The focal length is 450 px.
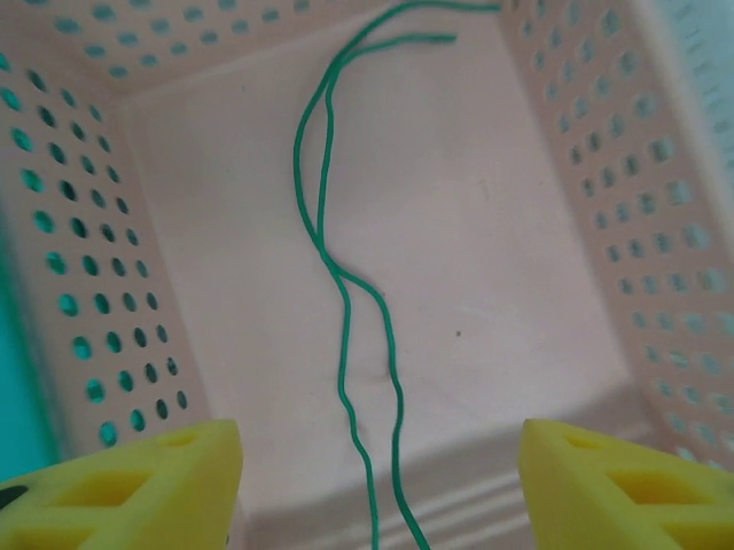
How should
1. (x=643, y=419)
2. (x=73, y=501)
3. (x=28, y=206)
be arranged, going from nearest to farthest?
(x=73, y=501), (x=28, y=206), (x=643, y=419)

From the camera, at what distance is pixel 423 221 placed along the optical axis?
21.1 cm

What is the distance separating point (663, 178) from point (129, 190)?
0.708 ft

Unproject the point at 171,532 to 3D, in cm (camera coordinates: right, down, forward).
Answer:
(-3.0, 3.8, 6.6)

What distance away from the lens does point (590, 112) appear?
17.2 cm

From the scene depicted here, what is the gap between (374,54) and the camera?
0.706 ft

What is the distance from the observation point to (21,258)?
0.439ft

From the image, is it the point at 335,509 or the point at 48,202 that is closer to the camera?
the point at 48,202

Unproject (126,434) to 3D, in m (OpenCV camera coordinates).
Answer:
(-0.084, 0.054, 0.152)

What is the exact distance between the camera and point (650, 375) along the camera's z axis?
191mm

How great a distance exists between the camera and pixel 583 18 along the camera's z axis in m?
0.16

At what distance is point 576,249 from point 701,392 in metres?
0.07

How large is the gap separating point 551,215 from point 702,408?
97 mm

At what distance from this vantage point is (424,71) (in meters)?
0.21

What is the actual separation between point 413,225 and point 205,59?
0.12 m

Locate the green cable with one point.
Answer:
(333, 264)

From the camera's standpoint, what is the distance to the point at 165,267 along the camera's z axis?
0.21 metres

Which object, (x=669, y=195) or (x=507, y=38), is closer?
(x=669, y=195)
